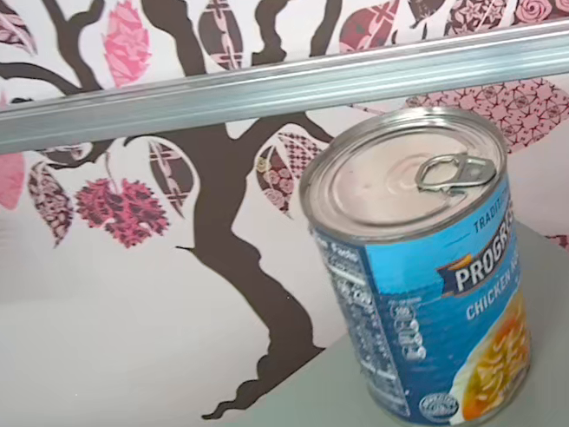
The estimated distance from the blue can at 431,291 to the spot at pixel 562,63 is 24.1 cm.
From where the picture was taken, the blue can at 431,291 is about 21.3 cm away.
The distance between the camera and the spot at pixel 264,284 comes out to 63.7 cm.
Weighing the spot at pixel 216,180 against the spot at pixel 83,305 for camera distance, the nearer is the spot at pixel 216,180.
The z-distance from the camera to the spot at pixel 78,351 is 75.7 cm.
